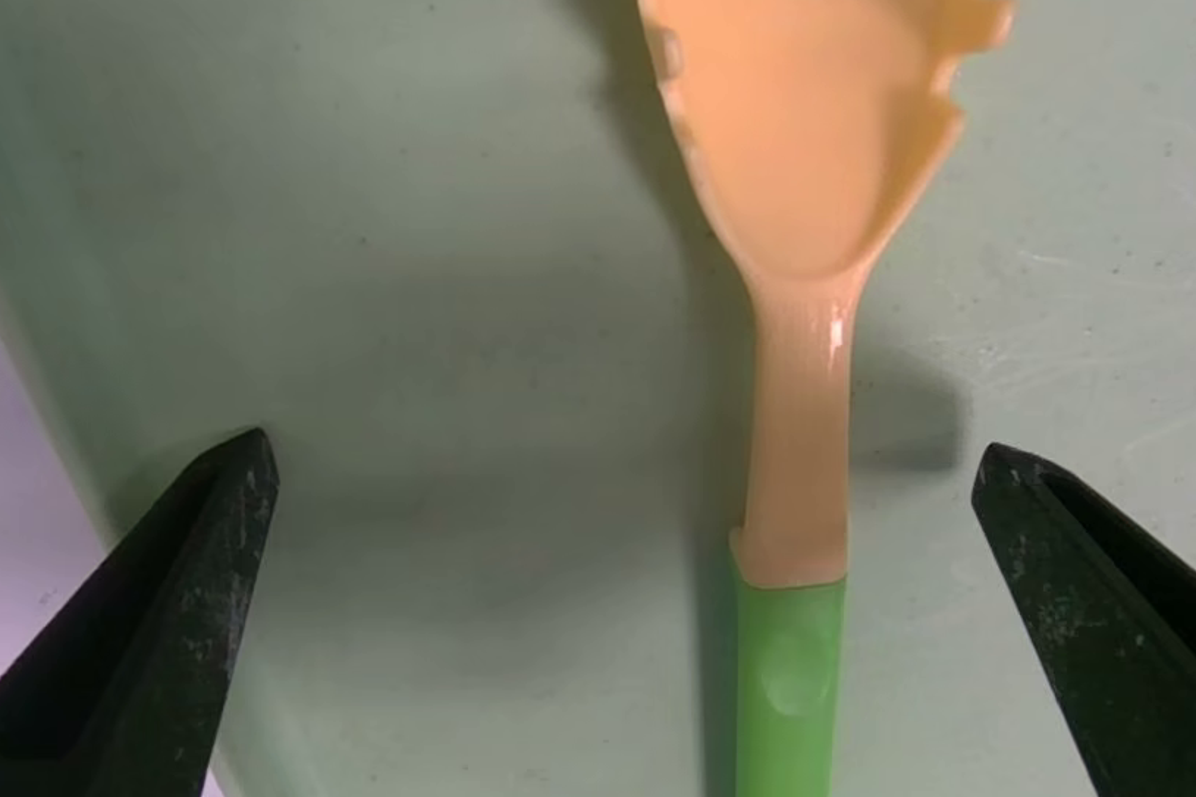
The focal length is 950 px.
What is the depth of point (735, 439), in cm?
12.4
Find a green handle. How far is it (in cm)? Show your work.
Position in the image: (788, 617)
Endpoints: (737, 755), (831, 756)
Size in pixels = √((831 - 737)² + (756 - 755)²) = 94 px
Real size ≈ 1.3 cm
Distance = focal length · real size / size in pixels = 950 · 1.3 / 94 = 13.1 cm
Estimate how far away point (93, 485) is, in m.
0.12
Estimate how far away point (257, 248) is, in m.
0.11
